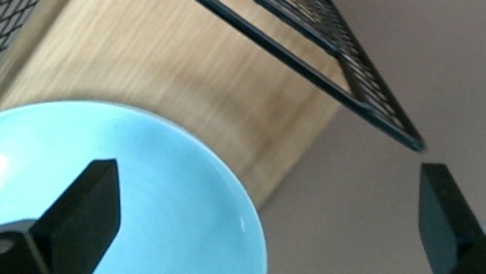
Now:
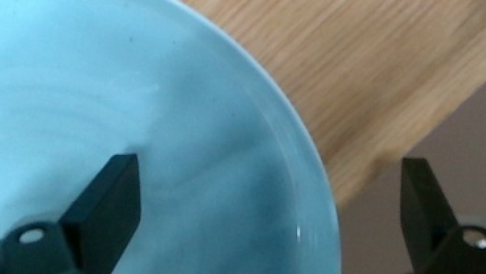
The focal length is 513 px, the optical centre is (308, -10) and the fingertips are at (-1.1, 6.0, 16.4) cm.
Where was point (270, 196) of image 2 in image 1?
[221, 209]
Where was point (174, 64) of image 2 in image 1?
[140, 134]
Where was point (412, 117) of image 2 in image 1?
[298, 135]
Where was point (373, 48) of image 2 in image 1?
[263, 100]
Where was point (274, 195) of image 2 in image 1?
[224, 209]
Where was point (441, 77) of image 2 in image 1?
[310, 109]
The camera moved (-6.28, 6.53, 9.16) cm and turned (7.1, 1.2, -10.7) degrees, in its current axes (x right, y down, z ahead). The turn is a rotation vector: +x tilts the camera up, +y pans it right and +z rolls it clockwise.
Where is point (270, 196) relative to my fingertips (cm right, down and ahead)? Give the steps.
Match in image 1: (221, 209)
Lens distortion: small
Corrected for the turn = (221, 209) rotated by (-7.1, -1.2, 10.7) degrees = (156, 267)
Parallax in x = 156 - 270 = -114 px
Pixels from centre = 156 - 308 = -152 px
Depth = (focal length × move right - pixels from centre × move ahead) / parallax = (513 × (-6.28) - (-152) × 9.16) / (-114) = (-3221.64 - (-1392.32)) / (-114) = -1829.32 / (-114) = 16.0 cm
Right of the camera = (x - centre x) × depth / focal length = (270 - 308) × 16.0 / 513 = -1.2 cm
Down from the camera = (y - centre y) × depth / focal length = (196 - (-10)) × 16.0 / 513 = 6.4 cm
Offset = (right, down, depth) - fingertips = (-1.2, 6.4, 16.0) - (-1.1, 6.0, 16.4) = (-0.1, 0.4, -0.4) cm
Would closing now pinch that exact spot? yes
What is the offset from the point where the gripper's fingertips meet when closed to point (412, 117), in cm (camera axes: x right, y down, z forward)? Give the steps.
Match in image 1: (298, 135)
Lens distortion: small
Corrected for the turn = (298, 135) rotated by (-7.1, -1.2, 10.7) degrees = (253, 201)
Parallax in x = 253 - 412 = -159 px
Pixels from centre = 253 - 308 = -55 px
Depth = (focal length × move right - pixels from centre × move ahead) / parallax = (513 × (-6.28) - (-55) × 9.16) / (-159) = (-3221.64 - (-503.8)) / (-159) = -2717.84 / (-159) = 17.1 cm
Right of the camera = (x - centre x) × depth / focal length = (412 - 308) × 17.1 / 513 = 3.5 cm
Down from the camera = (y - centre y) × depth / focal length = (117 - (-10)) × 17.1 / 513 = 4.2 cm
Offset = (right, down, depth) - fingertips = (3.5, 4.2, 17.1) - (-1.1, 6.0, 16.4) = (4.6, -1.8, 0.7) cm
Would closing now pinch that exact spot? maybe
